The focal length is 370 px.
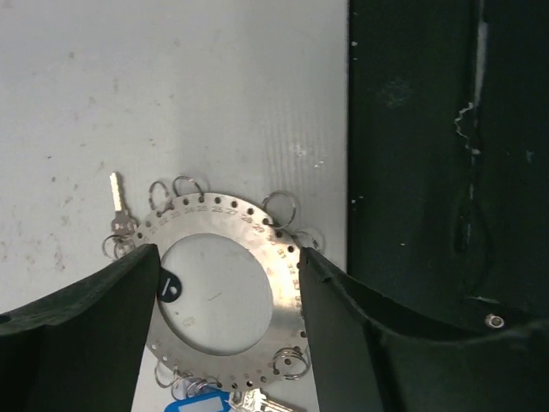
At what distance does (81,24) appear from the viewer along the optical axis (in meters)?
0.252

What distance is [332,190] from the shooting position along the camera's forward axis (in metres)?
0.223

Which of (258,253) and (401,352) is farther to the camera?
(258,253)

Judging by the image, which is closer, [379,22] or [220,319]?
[379,22]

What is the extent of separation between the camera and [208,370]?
26.1 cm

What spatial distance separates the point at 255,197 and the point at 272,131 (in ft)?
0.139

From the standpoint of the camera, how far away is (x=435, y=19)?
7.74 inches

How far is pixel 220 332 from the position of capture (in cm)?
25.6

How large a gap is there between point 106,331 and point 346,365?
5.7 centimetres

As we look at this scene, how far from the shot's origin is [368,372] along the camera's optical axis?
0.212 feet

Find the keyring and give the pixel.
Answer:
(209, 217)

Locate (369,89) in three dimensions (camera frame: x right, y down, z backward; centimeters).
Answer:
(5.2, -6.4, -21.0)

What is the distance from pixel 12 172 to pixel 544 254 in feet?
1.205

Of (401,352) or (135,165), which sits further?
(135,165)

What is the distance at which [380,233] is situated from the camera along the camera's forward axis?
21.8 centimetres

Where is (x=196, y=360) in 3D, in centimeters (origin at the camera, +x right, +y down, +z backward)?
(-5.6, 11.1, -26.2)

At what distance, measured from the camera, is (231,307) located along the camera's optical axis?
25.1cm

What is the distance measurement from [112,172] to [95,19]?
107 mm
